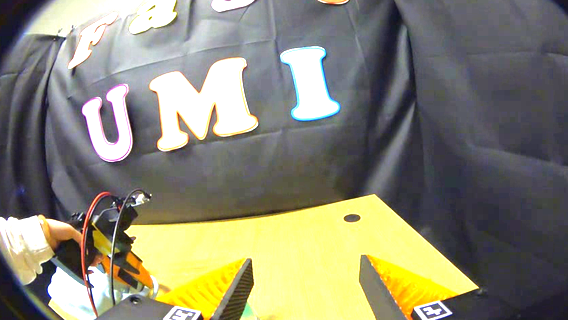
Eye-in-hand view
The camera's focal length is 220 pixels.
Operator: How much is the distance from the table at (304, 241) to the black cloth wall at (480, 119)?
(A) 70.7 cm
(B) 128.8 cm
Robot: A
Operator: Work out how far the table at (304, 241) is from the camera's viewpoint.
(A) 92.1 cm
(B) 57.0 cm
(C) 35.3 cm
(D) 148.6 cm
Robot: B
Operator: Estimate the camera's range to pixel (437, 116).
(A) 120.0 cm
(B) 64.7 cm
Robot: B
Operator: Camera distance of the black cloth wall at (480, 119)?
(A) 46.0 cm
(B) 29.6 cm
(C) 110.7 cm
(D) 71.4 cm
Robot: A
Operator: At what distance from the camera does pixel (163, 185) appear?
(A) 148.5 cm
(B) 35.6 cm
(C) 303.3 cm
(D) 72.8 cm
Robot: D
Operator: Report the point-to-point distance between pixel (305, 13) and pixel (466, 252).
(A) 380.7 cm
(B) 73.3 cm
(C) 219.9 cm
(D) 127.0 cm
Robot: D
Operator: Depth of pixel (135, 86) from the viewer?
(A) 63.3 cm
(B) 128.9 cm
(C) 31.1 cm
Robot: A
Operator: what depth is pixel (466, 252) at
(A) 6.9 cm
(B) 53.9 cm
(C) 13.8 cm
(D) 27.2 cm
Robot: B
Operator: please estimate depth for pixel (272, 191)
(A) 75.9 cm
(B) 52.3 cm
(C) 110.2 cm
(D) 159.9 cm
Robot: A
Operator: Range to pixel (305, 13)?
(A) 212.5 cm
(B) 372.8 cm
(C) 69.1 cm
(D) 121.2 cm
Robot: C
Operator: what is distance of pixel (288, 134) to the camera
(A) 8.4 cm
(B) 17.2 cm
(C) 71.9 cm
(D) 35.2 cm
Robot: C
